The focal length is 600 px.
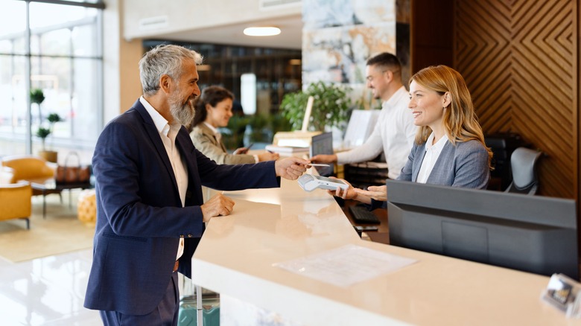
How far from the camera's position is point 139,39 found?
44.5 ft

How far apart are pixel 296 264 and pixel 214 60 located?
1386 cm

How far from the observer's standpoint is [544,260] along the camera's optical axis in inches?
67.6

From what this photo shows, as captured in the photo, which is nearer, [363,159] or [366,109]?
[363,159]

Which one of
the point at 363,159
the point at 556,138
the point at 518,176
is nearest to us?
the point at 518,176

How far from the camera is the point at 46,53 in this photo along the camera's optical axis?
12.8 m

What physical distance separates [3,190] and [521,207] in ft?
26.4

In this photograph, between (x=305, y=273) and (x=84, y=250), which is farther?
(x=84, y=250)

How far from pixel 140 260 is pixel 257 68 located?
532 inches

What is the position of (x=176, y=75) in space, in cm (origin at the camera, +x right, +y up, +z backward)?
(-52, 40, -270)

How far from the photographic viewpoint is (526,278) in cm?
170

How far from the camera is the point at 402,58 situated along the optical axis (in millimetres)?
6996

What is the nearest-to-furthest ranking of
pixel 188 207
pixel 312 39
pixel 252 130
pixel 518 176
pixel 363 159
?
1. pixel 188 207
2. pixel 518 176
3. pixel 363 159
4. pixel 312 39
5. pixel 252 130

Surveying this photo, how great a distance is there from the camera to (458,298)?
1.53 metres

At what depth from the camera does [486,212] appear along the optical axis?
5.91ft

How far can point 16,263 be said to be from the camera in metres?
6.69

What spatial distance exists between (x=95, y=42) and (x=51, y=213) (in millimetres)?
5163

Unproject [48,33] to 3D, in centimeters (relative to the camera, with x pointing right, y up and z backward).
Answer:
(-519, 278, -1276)

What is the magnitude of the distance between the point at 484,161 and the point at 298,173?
988 mm

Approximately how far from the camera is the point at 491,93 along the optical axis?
7.12 m

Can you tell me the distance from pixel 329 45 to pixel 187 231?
5624mm

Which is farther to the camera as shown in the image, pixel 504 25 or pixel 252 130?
pixel 252 130

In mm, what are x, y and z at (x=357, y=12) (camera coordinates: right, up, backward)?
(823, 1861, -7355)
